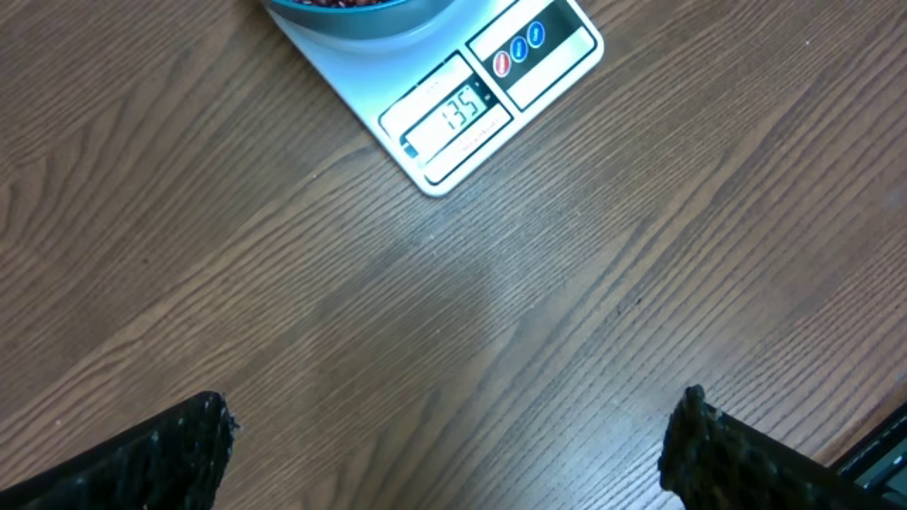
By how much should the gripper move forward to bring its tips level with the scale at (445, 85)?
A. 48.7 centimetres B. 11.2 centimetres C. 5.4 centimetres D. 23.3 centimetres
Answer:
D. 23.3 centimetres
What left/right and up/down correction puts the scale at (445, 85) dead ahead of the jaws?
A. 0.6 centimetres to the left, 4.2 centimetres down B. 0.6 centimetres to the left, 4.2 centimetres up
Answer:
B. 0.6 centimetres to the left, 4.2 centimetres up
